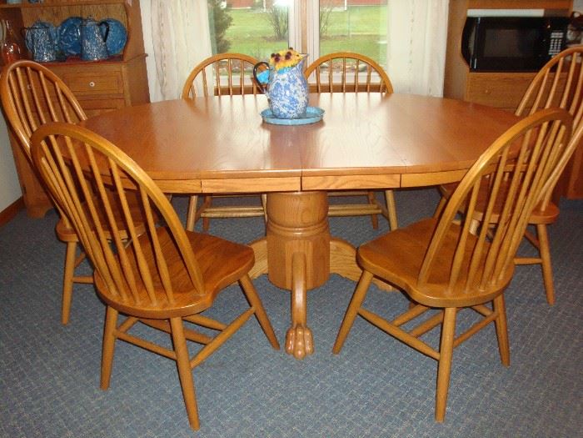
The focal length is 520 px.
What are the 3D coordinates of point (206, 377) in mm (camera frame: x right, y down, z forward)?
(-267, 496, 1642)

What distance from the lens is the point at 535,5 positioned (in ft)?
9.36

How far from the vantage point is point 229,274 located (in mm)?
1421

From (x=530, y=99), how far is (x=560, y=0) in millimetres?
532

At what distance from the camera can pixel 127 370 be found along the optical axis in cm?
168

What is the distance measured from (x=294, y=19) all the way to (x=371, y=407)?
247cm

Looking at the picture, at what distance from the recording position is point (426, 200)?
304cm

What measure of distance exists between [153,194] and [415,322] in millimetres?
1142

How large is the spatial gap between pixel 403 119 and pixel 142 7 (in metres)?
2.07

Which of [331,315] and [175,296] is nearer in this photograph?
[175,296]

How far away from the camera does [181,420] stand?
58.0 inches

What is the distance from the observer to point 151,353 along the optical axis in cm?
175

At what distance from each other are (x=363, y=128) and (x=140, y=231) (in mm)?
811

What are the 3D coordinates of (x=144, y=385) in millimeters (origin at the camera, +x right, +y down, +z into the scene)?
(-451, 509, 1609)

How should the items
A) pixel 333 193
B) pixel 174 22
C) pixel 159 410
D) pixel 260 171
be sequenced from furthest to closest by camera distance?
1. pixel 174 22
2. pixel 333 193
3. pixel 159 410
4. pixel 260 171

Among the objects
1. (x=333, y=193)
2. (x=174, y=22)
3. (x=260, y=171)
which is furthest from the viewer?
(x=174, y=22)

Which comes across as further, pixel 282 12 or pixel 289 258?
pixel 282 12

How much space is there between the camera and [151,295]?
1.30 m

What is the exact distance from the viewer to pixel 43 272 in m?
2.29

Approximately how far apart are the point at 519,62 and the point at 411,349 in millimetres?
1900

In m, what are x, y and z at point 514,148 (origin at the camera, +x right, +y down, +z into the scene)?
(0.59, -0.19, 1.39)

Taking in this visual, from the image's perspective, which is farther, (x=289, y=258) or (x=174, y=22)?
(x=174, y=22)

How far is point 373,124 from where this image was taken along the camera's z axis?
1.69m
